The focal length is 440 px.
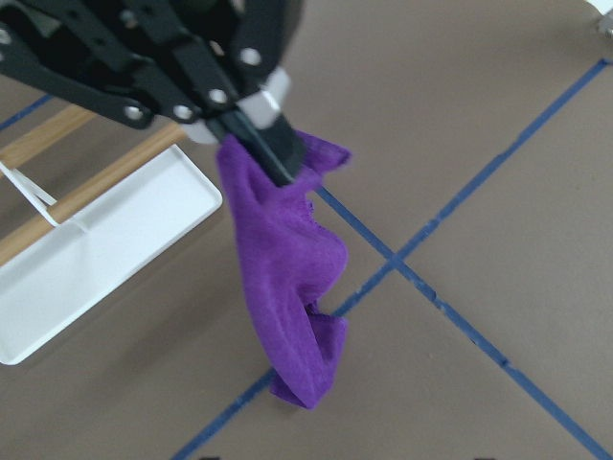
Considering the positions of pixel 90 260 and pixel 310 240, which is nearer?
pixel 310 240

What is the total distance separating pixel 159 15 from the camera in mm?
117

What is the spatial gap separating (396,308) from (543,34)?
377 mm

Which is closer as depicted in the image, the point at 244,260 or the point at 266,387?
the point at 244,260

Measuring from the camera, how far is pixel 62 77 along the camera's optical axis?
0.138 metres

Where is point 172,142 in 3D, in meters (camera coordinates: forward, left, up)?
(0.359, 0.109, 0.070)

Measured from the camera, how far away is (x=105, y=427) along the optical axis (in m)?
0.369

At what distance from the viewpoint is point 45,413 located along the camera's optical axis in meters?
0.375

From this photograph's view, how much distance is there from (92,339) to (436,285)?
0.315 meters

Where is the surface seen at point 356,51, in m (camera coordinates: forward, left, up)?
(0.517, -0.057, 0.207)

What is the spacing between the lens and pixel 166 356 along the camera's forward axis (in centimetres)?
39.0

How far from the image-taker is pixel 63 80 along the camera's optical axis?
13.9 centimetres

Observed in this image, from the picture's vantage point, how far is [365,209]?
0.438 m

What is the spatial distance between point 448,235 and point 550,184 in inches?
4.73

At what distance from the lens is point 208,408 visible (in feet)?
1.221

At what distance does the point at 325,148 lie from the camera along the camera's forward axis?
0.212 meters

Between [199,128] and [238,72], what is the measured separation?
1.14 inches

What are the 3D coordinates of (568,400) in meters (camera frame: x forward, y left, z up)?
(0.366, -0.216, -0.142)

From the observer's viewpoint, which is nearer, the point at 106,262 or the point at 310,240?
the point at 310,240

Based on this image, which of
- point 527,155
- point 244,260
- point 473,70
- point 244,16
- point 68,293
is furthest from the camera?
point 473,70

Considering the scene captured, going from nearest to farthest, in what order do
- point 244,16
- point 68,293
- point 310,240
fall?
1. point 244,16
2. point 310,240
3. point 68,293

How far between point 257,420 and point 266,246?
0.239 metres

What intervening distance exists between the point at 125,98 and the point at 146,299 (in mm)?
303
